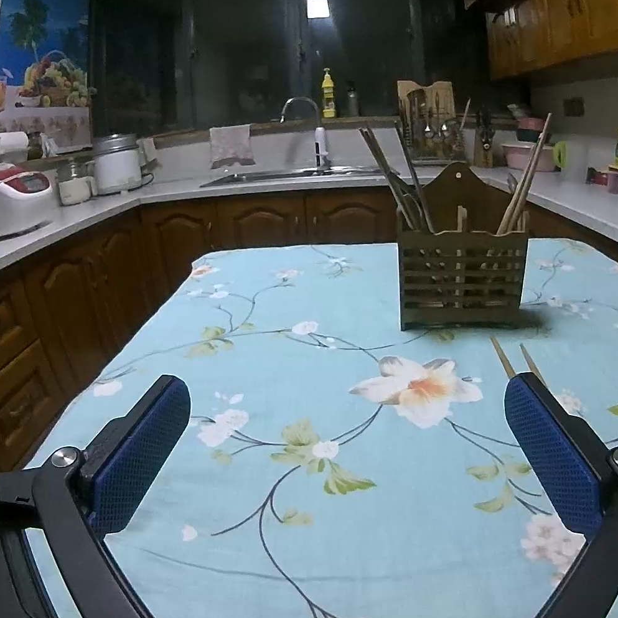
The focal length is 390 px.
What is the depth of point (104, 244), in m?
1.20
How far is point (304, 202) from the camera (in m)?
1.43
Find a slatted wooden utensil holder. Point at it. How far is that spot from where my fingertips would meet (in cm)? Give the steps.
Where the fingertips would meet: pixel (342, 366), depth: about 13.1 cm
Slatted wooden utensil holder: pixel (457, 277), depth: about 41.1 cm
Forward = object depth - fingertip depth = 41.1 - 13.1 = 28.0 cm
Right of the fingertips: about 12.5 cm
Down from the fingertips: about -2.3 cm
Straight-line distance = sqrt(forward^2 + right^2 + down^2) = sqrt(28.0^2 + 12.5^2 + (-2.3)^2) = 30.7 cm
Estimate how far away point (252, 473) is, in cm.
24.0
